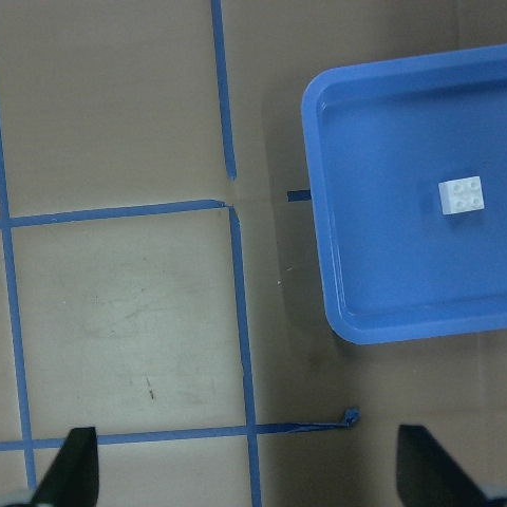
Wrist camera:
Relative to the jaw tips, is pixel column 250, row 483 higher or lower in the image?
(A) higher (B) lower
B
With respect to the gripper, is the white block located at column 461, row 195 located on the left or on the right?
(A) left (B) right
B
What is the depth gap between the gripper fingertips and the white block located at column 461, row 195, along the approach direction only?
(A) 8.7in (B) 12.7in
B
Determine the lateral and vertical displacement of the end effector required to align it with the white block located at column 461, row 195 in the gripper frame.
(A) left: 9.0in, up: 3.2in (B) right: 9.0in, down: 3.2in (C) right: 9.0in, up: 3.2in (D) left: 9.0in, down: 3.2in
C
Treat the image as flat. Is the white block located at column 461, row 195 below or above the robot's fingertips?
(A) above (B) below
A
